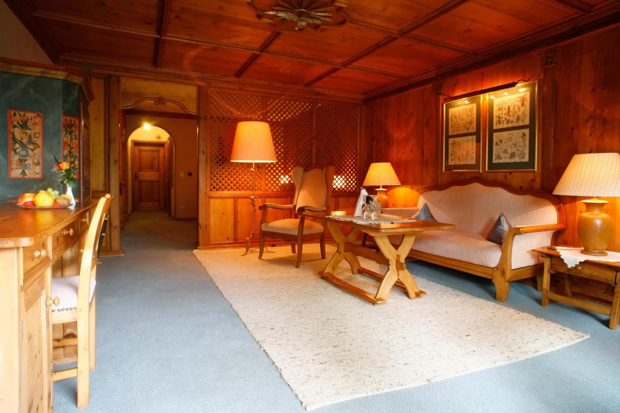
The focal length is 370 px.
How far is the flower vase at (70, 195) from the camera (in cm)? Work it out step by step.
Opposite edges: (66, 183), (72, 205)
Real size: about 12.7 cm
Size in the image = sqrt((72 - 66)^2 + (205 - 183)^2) = 23 px
Distance from the camera = focal length * real size / size in the image = 370 * 12.7 / 23 = 204.3 cm
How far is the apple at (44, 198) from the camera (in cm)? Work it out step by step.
Opposite edges: (33, 199), (54, 199)
Real size: about 9.8 cm
Size in the image = 54 - 33 = 21 px
Distance from the camera = focal length * real size / size in the image = 370 * 9.8 / 21 = 172.7 cm
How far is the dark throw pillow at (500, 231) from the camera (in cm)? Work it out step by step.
Opposite edges: (503, 213), (487, 240)
Real size: about 25.8 cm
Size in the image = sqrt((503 - 487)^2 + (240 - 213)^2) = 31 px
Distance from the camera = focal length * real size / size in the image = 370 * 25.8 / 31 = 307.9 cm
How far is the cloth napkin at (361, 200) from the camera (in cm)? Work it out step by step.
Opposite edges: (364, 188), (356, 216)
Real size: about 25.7 cm
Size in the image = sqrt((364 - 356)^2 + (216 - 188)^2) = 29 px
Distance from the camera = focal length * real size / size in the image = 370 * 25.7 / 29 = 327.9 cm
